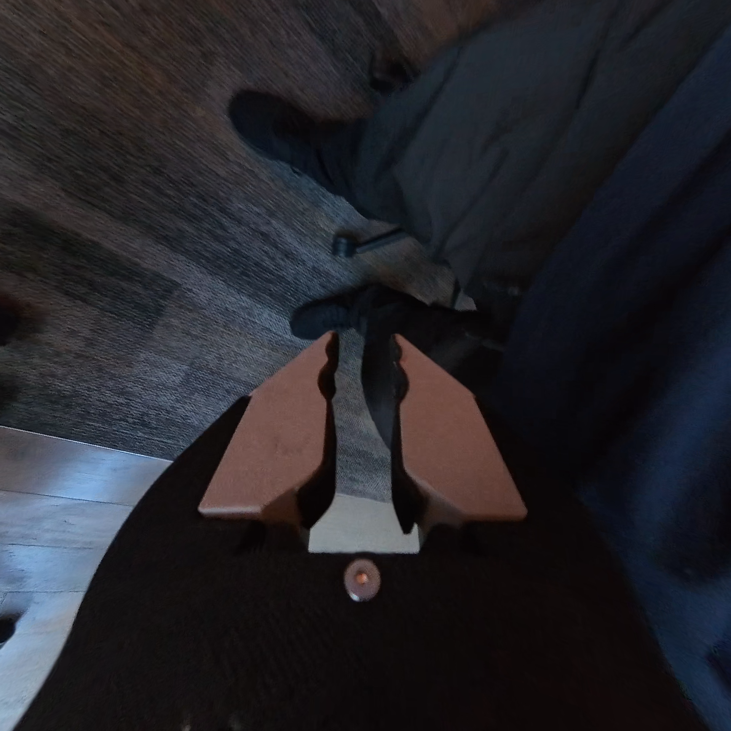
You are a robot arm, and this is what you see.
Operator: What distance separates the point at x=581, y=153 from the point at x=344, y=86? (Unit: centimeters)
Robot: Roughly 73.8 centimeters.
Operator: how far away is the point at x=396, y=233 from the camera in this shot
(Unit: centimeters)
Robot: About 76.9 centimeters.
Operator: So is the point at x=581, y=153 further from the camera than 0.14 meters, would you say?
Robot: yes
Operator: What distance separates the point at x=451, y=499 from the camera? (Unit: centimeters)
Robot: Roughly 6.6 centimeters from the viewpoint.
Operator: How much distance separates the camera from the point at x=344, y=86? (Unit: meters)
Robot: That's 0.710 meters.
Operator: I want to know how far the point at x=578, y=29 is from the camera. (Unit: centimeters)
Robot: Looks like 21.2 centimeters.
